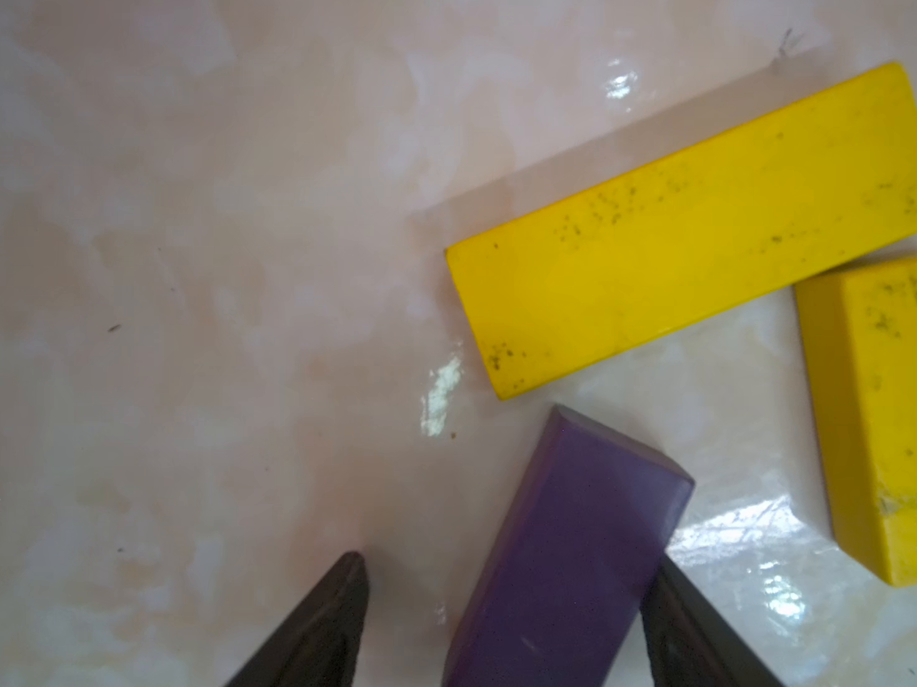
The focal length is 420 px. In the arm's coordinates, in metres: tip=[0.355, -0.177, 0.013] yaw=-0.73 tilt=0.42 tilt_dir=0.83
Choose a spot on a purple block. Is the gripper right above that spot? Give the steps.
Purple block: at (569, 551)
Spot straight below the gripper: (508, 571)
Offset right in the image ~ 0.012 m
Offset up in the image ~ 0.012 m
Image right, in the arm's axes = (cos(yaw), sin(yaw)) = (cos(-0.73), sin(-0.73)) = (0.745, -0.667)
Image up, in the arm's axes = (-sin(yaw), cos(yaw)) = (0.667, 0.745)
Move = offset right * image right + offset up * image up = 0.012 * (0.745, -0.667) + 0.012 * (0.667, 0.745) = (0.017, 0.001) m
Target = tip + move = (0.355, -0.177) + (0.017, 0.001) = (0.372, -0.176) m
Length of the move = sqrt(0.017**2 + 0.001**2) = 0.017 m
Lined up (within 0.02 m)? 0.017 < 0.02, so yes
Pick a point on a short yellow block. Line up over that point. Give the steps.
Short yellow block: at (914, 413)
Spot straight below the gripper: (508, 571)
Offset right in the image ~ 0.078 m
Offset up in the image ~ 0.036 m
Image right, in the arm's axes = (cos(yaw), sin(yaw)) = (cos(-0.73), sin(-0.73)) = (0.745, -0.667)
Image up, in the arm's axes = (-sin(yaw), cos(yaw)) = (0.667, 0.745)
Move = offset right * image right + offset up * image up = 0.078 * (0.745, -0.667) + 0.036 * (0.667, 0.745) = (0.082, -0.025) m
Target = tip + move = (0.355, -0.177) + (0.082, -0.025) = (0.437, -0.202) m
Length of the move = sqrt(0.082**2 + (-0.025)**2) = 0.086 m
Lined up to begin with (within 0.02 m)? 0.086 >= 0.02, so no
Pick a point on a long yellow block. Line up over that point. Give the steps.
Long yellow block: at (692, 226)
Spot straight below the gripper: (508, 571)
Offset right in the image ~ 0.034 m
Offset up in the image ~ 0.070 m
Image right, in the arm's axes = (cos(yaw), sin(yaw)) = (cos(-0.73), sin(-0.73)) = (0.745, -0.667)
Image up, in the arm's axes = (-sin(yaw), cos(yaw)) = (0.667, 0.745)
Move = offset right * image right + offset up * image up = 0.034 * (0.745, -0.667) + 0.070 * (0.667, 0.745) = (0.072, 0.029) m
Target = tip + move = (0.355, -0.177) + (0.072, 0.029) = (0.427, -0.148) m
Length of the move = sqrt(0.072**2 + 0.029**2) = 0.078 m
Lined up to begin with (within 0.02 m)? 0.078 >= 0.02, so no
